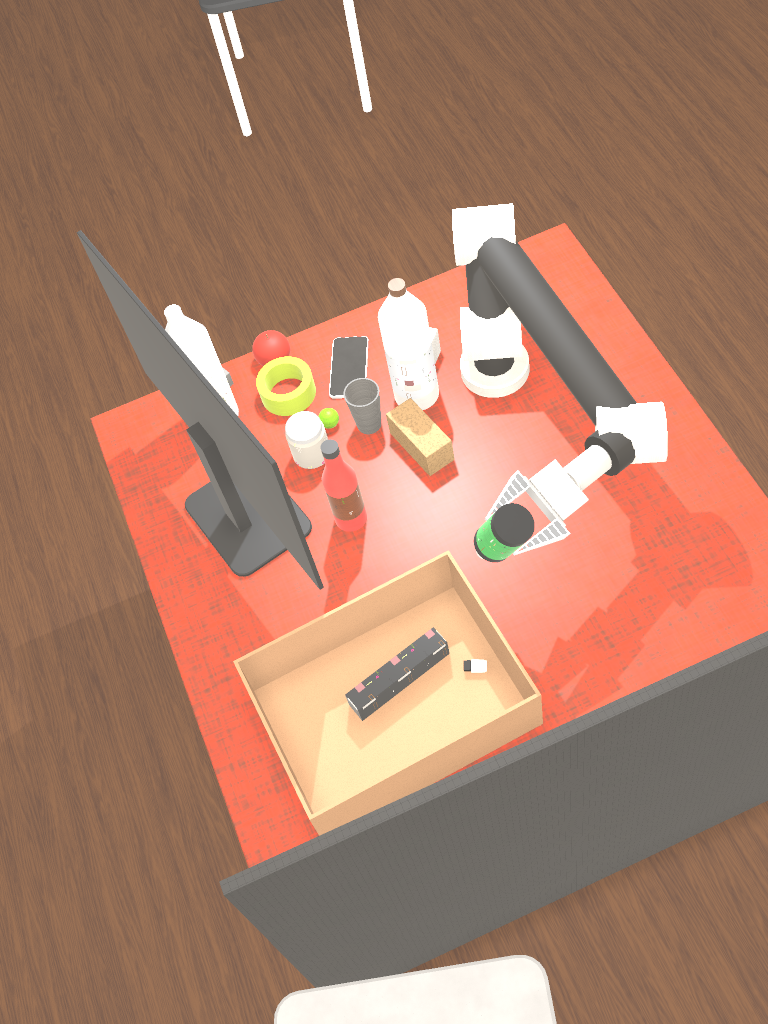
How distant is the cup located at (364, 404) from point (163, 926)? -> 3.8 feet.
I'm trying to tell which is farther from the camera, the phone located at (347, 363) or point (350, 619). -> The phone located at (347, 363).
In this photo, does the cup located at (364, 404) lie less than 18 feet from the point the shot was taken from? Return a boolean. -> True
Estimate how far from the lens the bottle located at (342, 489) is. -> 6.8 feet.
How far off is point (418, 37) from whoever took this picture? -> 12.6 feet.
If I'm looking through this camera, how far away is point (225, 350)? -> 10.7 feet.
